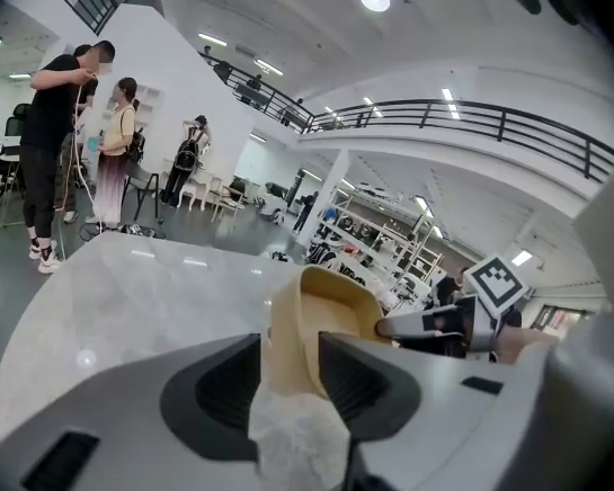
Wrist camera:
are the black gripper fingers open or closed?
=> they're open, with a gap between them.
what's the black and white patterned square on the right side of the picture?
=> a printed square marker tag
What's the depth to the table at (143, 314)?
=> 0.22 meters
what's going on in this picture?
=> a gripper is reaching toward a tan container over a pale, shiny table in a big white room, with several people standing in the background and a railed upper level above.
